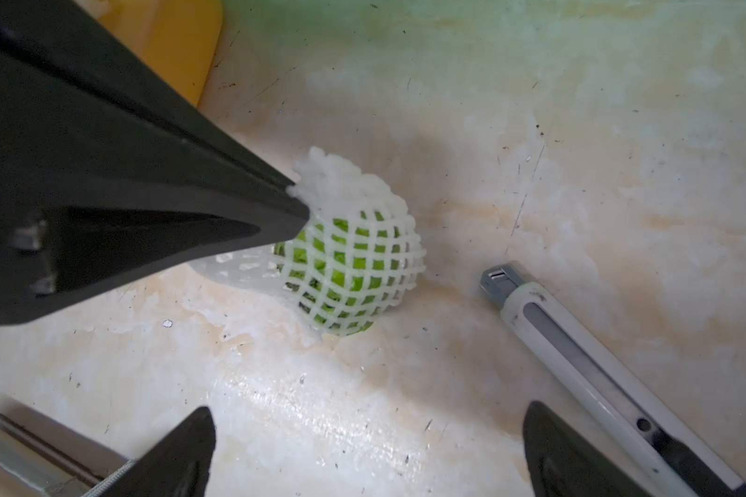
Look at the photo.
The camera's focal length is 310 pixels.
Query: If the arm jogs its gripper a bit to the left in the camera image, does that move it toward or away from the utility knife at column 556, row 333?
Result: Away from.
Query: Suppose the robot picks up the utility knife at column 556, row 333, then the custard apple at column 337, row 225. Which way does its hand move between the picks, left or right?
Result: Left.
